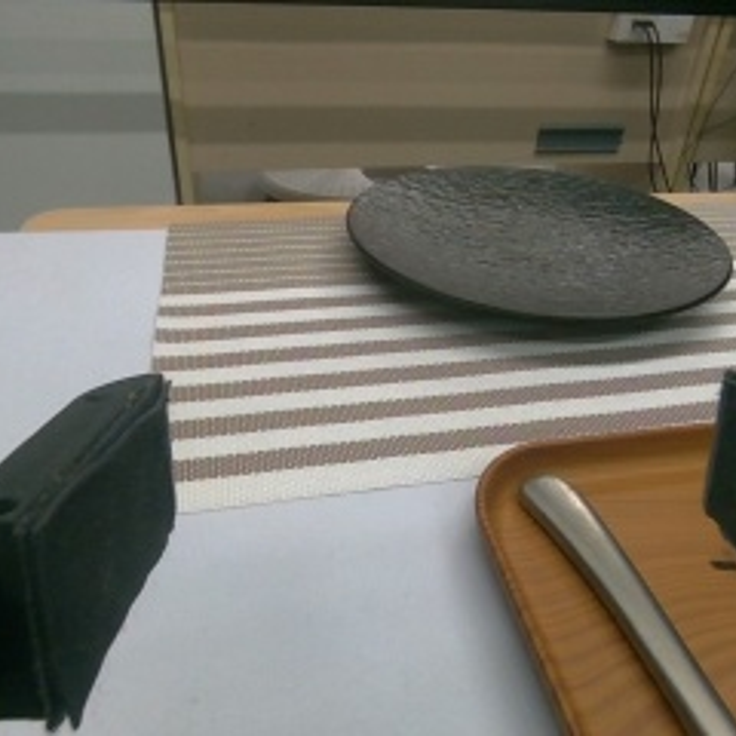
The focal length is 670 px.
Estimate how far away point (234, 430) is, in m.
0.25
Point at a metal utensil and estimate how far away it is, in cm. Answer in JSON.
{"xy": [556, 504], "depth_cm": 21.2}
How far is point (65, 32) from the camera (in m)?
1.19
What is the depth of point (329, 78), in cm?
134.9
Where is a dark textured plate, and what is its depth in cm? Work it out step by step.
Position in the image: (529, 240)
Endpoints: (357, 243), (722, 243)
Span in the image = 722 - 357 = 365 px
True span ≈ 19.9 cm
Distance from the camera = focal length · true span / span in the image = 670 · 19.9 / 365 = 36.5 cm
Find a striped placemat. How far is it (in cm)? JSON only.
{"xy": [357, 387], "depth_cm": 27.3}
